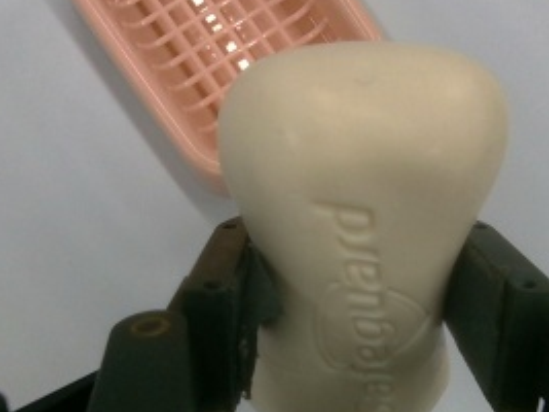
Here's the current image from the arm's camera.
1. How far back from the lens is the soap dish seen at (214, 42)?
18.1 cm.
